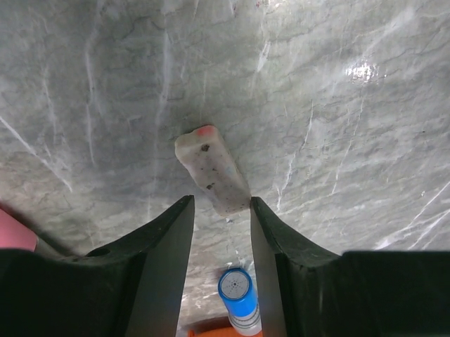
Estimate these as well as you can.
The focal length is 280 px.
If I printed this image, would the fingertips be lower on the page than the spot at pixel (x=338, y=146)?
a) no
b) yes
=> b
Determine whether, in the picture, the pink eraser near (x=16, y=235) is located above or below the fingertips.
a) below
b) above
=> a
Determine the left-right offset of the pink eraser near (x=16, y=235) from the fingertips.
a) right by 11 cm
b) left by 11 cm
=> b
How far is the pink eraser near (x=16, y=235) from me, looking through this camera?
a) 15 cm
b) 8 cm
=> a
